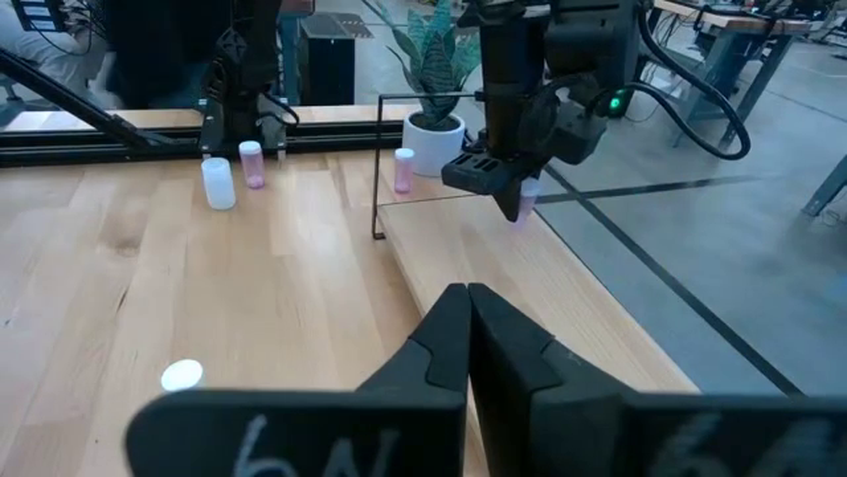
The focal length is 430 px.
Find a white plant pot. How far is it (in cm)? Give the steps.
Location: (434, 137)
Endpoints: (429, 176), (435, 117)
Span in pixels = sqrt((435 - 429)^2 + (176 - 117)^2) = 59 px
Physical span ≈ 9.2 cm
Depth = focal length * physical span / span in pixels = 430 * 9.2 / 59 = 67.1 cm
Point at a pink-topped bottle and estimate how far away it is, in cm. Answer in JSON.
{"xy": [402, 168], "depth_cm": 61.8}
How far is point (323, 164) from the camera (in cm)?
68.5
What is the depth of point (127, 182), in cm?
58.9
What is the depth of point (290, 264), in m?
0.49
